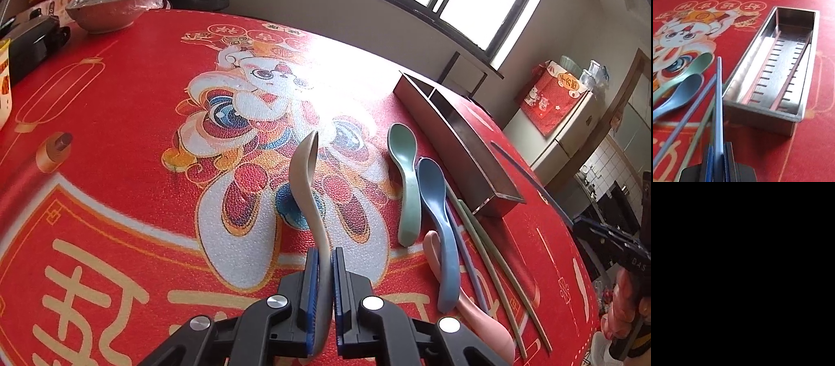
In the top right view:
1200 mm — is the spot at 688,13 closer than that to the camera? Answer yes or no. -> yes
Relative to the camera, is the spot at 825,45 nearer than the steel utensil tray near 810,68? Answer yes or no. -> no
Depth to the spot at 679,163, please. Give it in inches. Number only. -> 8.3
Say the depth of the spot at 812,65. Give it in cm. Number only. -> 25.1
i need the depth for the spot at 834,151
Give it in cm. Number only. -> 20.6
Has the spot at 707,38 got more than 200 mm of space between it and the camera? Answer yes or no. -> yes
